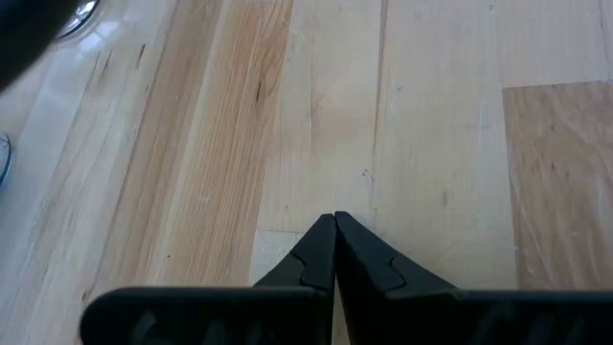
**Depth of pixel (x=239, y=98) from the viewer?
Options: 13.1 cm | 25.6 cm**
13.1 cm

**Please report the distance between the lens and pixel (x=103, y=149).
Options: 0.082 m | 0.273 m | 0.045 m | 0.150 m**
0.150 m

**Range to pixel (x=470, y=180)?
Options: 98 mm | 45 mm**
98 mm

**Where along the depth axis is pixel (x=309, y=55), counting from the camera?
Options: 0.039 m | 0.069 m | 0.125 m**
0.125 m

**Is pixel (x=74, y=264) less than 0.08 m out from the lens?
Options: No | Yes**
No

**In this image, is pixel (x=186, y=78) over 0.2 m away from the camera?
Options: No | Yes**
No

